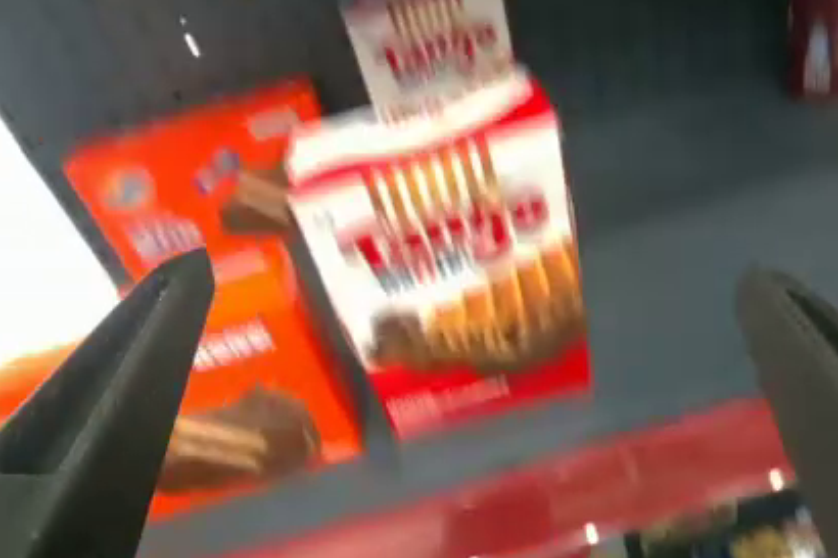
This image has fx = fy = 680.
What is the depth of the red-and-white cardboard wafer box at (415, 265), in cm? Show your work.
True size: about 9.0 cm
Endpoints: (327, 288), (573, 225)
Size in the image = sqrt((573 - 327)^2 + (288 - 225)^2) = 254 px
Distance = focal length * true size / size in the image = 680 * 9.0 / 254 = 24.1 cm
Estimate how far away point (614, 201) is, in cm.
40.2
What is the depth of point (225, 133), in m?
0.429
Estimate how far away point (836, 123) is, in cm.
41.6
